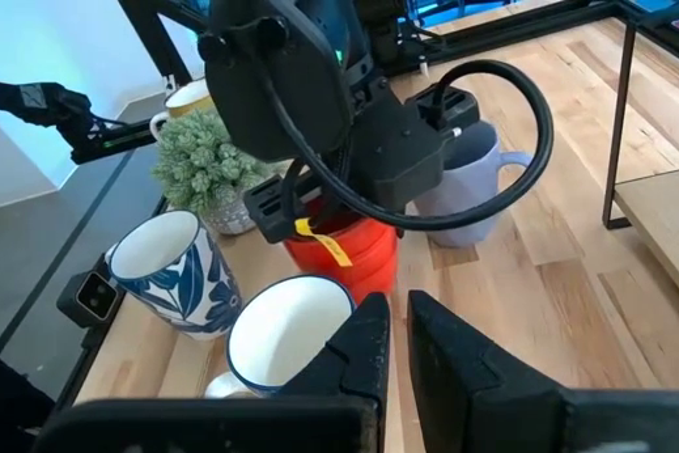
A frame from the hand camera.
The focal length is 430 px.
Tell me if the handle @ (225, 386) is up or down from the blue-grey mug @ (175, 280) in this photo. down
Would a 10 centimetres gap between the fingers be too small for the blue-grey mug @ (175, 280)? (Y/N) N
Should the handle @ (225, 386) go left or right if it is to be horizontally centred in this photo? right
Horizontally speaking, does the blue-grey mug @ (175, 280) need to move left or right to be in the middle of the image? right
